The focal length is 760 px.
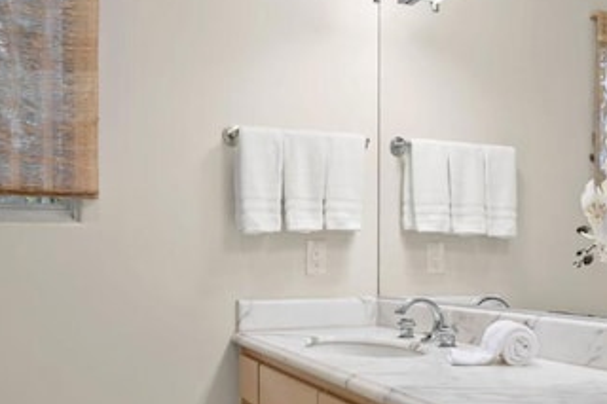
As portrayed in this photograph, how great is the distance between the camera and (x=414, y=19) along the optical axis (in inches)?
105

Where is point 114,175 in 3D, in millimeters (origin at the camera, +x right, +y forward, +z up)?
(-589, 2440, 80)

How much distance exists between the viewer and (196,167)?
99.5 inches

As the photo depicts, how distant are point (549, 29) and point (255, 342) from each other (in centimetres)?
122

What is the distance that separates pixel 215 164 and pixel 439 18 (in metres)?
0.90

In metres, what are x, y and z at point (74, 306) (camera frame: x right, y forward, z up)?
(-0.70, 2.38, -0.33)

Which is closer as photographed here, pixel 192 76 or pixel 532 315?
pixel 532 315

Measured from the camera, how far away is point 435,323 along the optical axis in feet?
7.06

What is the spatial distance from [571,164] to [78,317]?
5.03 feet

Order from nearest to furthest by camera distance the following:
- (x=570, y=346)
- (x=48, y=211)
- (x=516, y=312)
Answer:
(x=570, y=346), (x=516, y=312), (x=48, y=211)

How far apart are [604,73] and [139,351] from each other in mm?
1611

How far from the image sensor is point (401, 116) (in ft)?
8.78

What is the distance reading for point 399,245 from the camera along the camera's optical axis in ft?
8.69

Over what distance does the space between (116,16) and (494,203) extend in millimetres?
1319

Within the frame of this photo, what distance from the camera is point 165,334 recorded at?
247cm

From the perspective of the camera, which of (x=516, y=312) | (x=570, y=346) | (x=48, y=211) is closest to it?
(x=570, y=346)

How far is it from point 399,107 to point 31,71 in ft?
3.92

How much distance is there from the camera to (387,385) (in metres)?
1.36

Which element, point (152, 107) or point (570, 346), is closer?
point (570, 346)

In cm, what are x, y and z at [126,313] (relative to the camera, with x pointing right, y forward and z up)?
(-56, 243, -36)

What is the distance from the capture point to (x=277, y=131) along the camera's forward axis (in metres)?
2.53

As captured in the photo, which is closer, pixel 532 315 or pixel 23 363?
pixel 532 315

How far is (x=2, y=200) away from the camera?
92.4 inches
